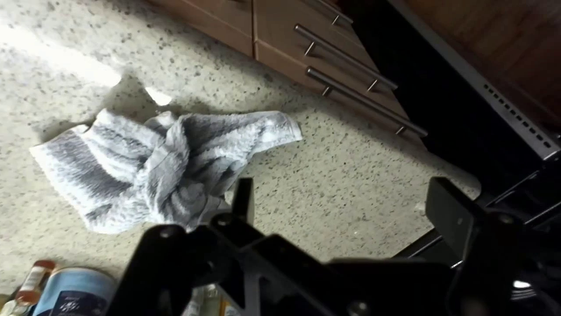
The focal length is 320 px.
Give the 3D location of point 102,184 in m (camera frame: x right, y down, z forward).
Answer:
(-0.176, 0.025, 0.315)

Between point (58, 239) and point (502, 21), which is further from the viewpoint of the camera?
point (502, 21)

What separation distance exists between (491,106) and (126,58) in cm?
45.3

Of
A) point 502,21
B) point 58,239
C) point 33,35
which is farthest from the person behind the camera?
point 502,21

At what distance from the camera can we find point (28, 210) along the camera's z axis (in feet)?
1.180

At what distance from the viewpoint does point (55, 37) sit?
0.242 m

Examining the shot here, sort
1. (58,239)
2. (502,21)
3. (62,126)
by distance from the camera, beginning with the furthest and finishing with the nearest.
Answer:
(502,21), (58,239), (62,126)

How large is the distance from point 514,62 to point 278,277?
1480 mm

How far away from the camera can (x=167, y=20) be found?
251 mm

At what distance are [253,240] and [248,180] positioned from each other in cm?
5.3

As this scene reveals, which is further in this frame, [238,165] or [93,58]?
[238,165]

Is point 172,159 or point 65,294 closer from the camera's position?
point 172,159

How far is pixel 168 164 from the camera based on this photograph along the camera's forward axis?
27.1 cm

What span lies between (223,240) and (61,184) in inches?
10.47

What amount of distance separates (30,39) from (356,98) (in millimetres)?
323

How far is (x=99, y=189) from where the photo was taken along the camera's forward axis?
1.024ft

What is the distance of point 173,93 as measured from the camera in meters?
0.280

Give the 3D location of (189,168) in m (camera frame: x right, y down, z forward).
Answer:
(-0.086, 0.009, 0.299)

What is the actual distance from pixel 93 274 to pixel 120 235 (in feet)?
0.305

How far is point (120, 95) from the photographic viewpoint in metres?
0.277

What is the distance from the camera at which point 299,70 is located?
406mm

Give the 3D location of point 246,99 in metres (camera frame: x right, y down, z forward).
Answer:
(-0.032, -0.054, 0.290)

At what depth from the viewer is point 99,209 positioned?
0.325 meters
